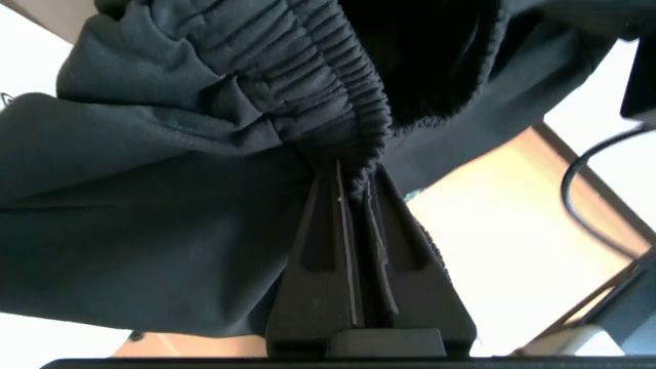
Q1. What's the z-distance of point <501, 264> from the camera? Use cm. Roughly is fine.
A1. 129 cm

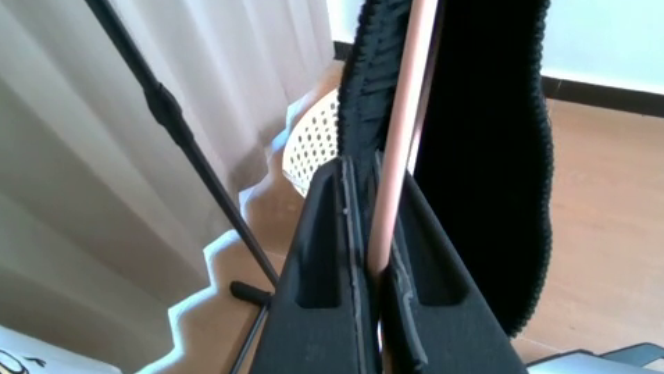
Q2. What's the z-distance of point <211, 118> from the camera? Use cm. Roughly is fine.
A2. 107 cm

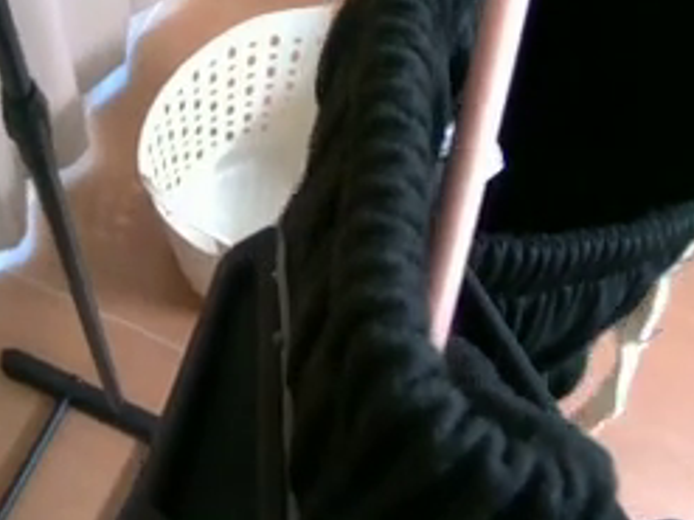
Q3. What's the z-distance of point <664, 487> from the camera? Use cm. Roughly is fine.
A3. 141 cm

